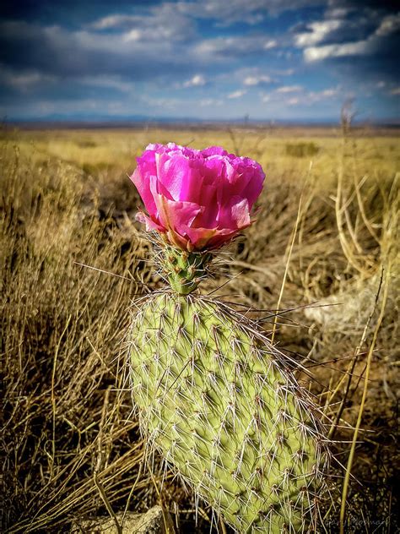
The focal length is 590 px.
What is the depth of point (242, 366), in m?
0.319
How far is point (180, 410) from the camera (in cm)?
32.8
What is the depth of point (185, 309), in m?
0.328
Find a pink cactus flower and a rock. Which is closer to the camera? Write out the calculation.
Pink cactus flower: at (197, 193), depth ≈ 29.9 cm
Rock: at (127, 524), depth ≈ 37.8 cm
Depths: 29.9 < 37.8
Closer to the camera: pink cactus flower
